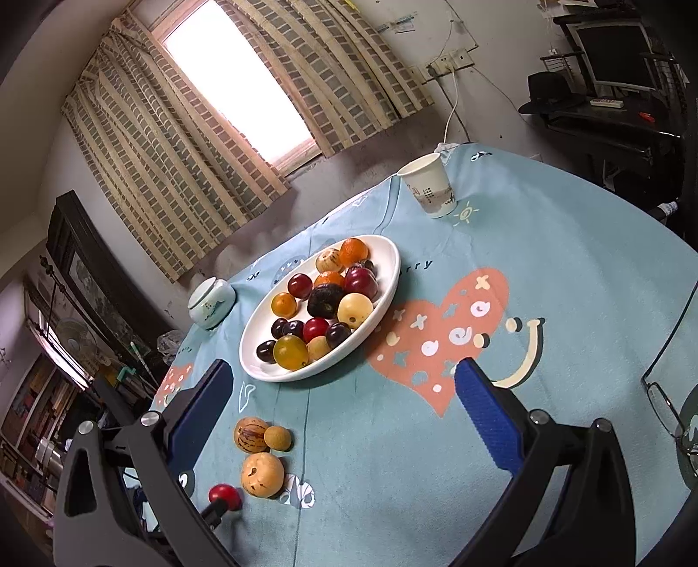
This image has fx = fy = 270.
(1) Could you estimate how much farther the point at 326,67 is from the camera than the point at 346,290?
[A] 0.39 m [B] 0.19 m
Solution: A
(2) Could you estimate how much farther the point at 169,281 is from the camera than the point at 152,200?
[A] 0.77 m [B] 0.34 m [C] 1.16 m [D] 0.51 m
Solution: B
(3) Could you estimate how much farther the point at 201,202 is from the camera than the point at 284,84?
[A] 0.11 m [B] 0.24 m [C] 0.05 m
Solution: B
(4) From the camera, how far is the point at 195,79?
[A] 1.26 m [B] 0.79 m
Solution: B
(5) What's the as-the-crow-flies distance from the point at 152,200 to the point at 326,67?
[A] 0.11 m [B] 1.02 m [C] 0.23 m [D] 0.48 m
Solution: B
